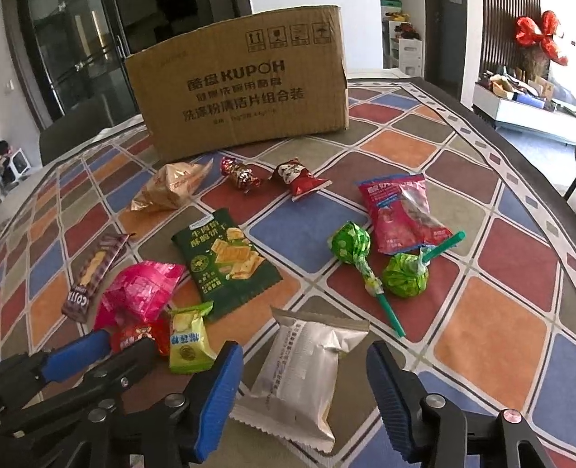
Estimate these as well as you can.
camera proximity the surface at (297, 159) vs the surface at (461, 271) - The surface at (461, 271)
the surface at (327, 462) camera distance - 0.094 meters
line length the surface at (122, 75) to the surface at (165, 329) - 1.743 meters
